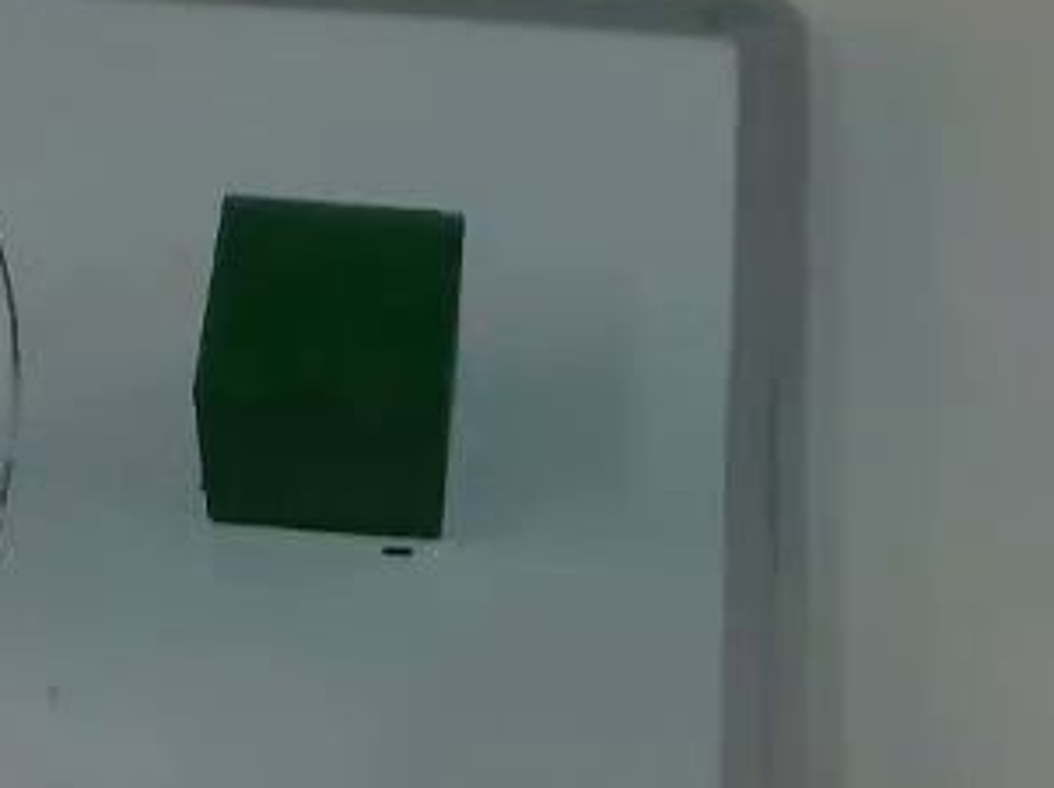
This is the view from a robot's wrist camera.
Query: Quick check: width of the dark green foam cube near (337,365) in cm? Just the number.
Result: 5.1
